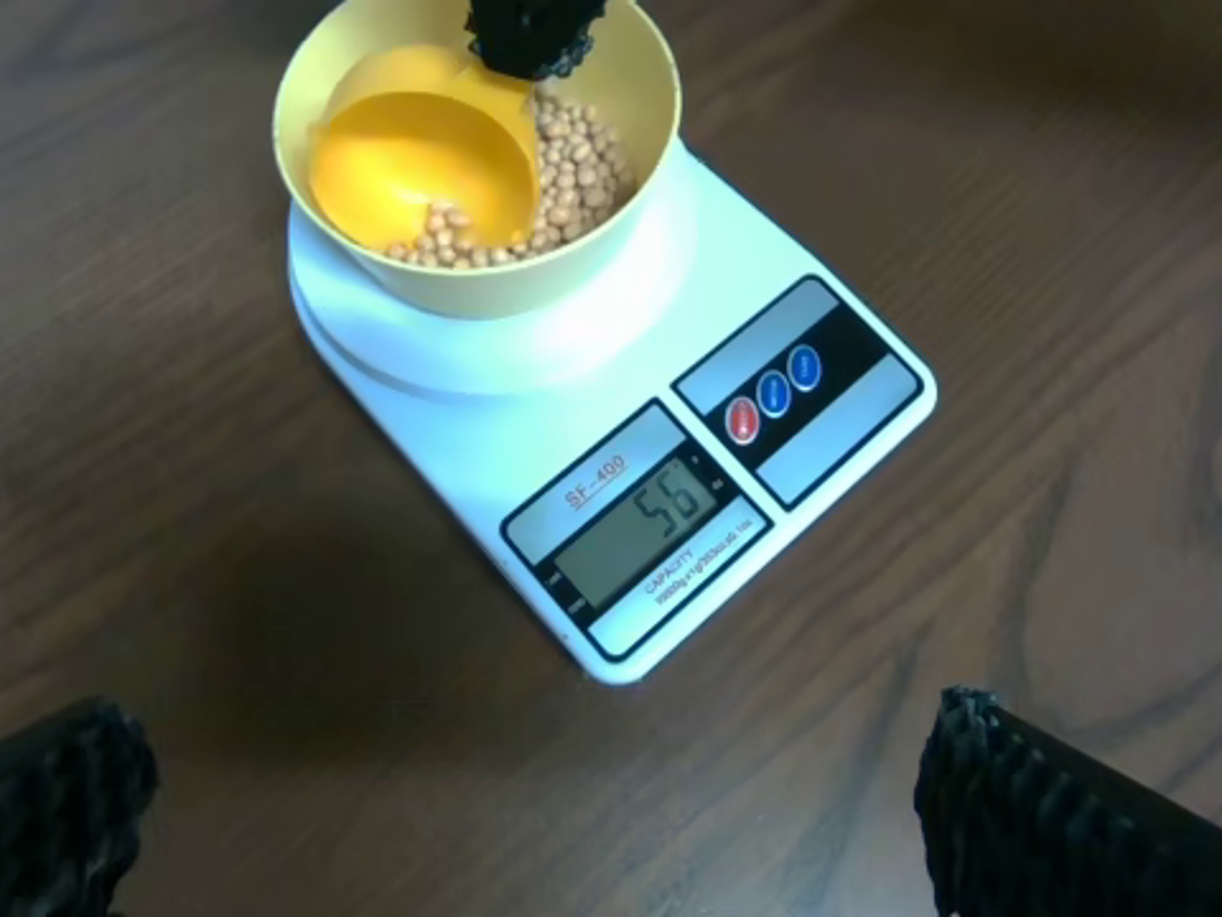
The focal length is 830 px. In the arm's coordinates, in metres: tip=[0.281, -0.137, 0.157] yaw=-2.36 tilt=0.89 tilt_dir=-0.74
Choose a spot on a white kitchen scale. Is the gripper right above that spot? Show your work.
White kitchen scale: at (640, 429)
Where the gripper would land: (566, 804)
Gap right in the image ≈ 0.024 m
Gap up in the image ≈ 0.111 m
Image right, in the arm's axes = (cos(yaw), sin(yaw)) = (cos(-2.36), sin(-2.36)) = (-0.710, -0.704)
Image up, in the arm's axes = (-sin(yaw), cos(yaw)) = (0.704, -0.710)
Move = gap right × image right + gap up × image up = 0.024 × (-0.710, -0.704) + 0.111 × (0.704, -0.710) = (0.061, -0.096) m
New position = tip + move = (0.281, -0.137) + (0.061, -0.096) = (0.342, -0.233) m
Distance to move = √(0.061² + (-0.096)²) = 0.114 m
Lined up (within 0.02 m)? 0.114 ≥ 0.02, so no
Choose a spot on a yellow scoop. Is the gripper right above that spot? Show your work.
Yellow scoop: at (423, 131)
Where the gripper would land: (566, 804)
Gap right in the image ≈ -0.037 m
Gap up in the image ≈ 0.166 m
Image right, in the arm's axes = (cos(yaw), sin(yaw)) = (cos(-2.36), sin(-2.36)) = (-0.710, -0.704)
Image up, in the arm's axes = (-sin(yaw), cos(yaw)) = (0.704, -0.710)
Move = gap right × image right + gap up × image up = -0.037 × (-0.710, -0.704) + 0.166 × (0.704, -0.710) = (0.143, -0.092) m
New position = tip + move = (0.281, -0.137) + (0.143, -0.092) = (0.424, -0.229) m
Distance to move = √(0.143² + (-0.092)²) = 0.170 m
Lined up (within 0.02 m)? 0.170 ≥ 0.02, so no
